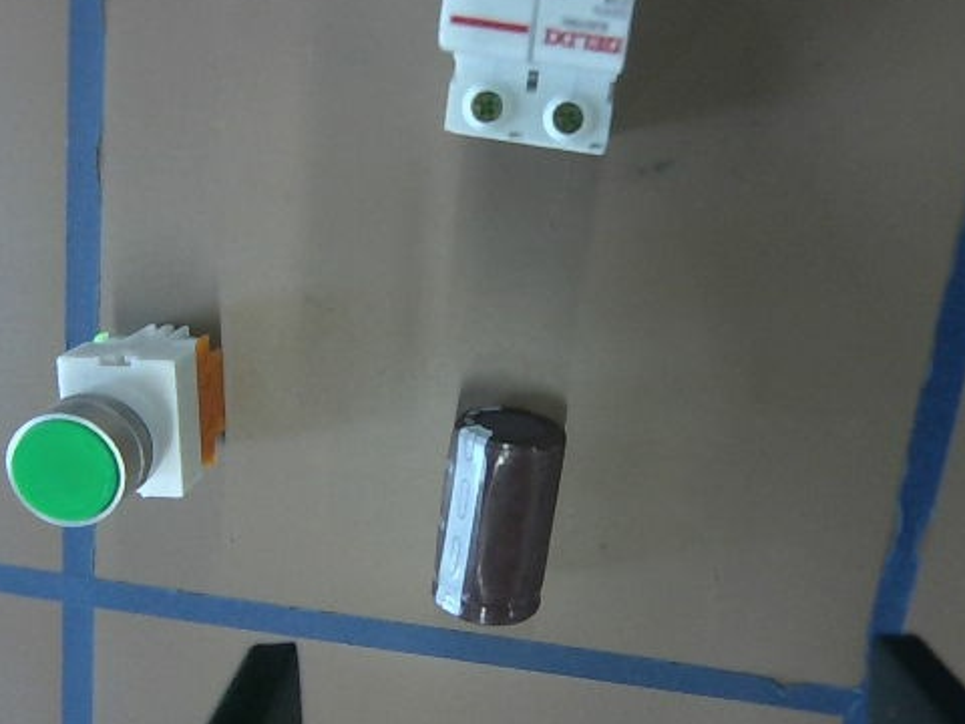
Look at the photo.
Find the distance between the capacitor at (505,449) and the camera.

24.0 cm.

I want to point straight at the capacitor at (505,449). In my camera view, up or down?

Up.

Need to know: does aligning with the capacitor at (505,449) require a leftward move of the jaws? Return a boolean.

True

